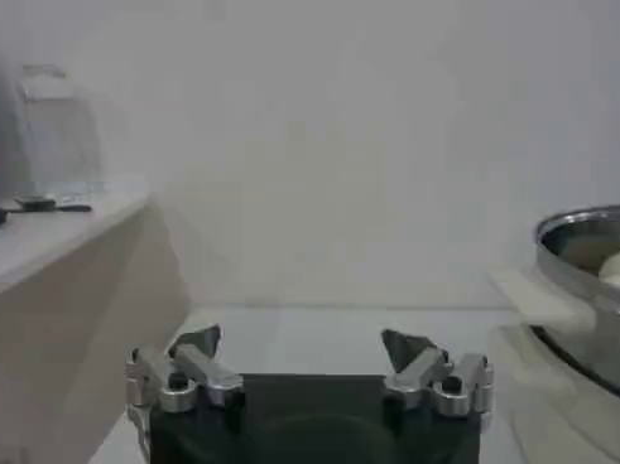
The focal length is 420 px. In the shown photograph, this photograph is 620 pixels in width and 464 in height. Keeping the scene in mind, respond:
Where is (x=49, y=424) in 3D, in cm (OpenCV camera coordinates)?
(-54.6, 40.5, 83.3)

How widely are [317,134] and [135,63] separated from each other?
299 mm

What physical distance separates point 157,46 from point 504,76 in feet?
1.647

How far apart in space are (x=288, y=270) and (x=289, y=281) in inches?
0.82

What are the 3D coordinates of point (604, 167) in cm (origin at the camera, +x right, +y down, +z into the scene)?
(42.0, -9.3, 62.2)

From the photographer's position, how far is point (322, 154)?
64.2 cm

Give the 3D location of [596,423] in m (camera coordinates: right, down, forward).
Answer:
(0.210, 0.141, 0.319)

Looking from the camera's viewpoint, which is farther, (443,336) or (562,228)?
(443,336)

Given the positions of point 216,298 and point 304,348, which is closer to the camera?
point 304,348

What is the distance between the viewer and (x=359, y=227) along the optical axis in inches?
26.46

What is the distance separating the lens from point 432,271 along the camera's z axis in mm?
686

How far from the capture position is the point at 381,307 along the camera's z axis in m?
0.704

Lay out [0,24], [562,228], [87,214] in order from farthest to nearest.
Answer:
1. [0,24]
2. [87,214]
3. [562,228]

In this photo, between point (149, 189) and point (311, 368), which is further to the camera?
point (149, 189)

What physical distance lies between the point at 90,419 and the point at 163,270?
0.386m

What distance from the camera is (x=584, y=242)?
441mm

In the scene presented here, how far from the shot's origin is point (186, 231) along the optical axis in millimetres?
695

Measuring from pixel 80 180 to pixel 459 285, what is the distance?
0.648 meters

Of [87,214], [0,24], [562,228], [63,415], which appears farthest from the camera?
[63,415]

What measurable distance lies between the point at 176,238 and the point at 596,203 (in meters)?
0.657

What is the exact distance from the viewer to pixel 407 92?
60.7 cm

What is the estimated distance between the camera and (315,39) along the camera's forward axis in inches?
23.32

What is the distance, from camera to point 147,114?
641 mm
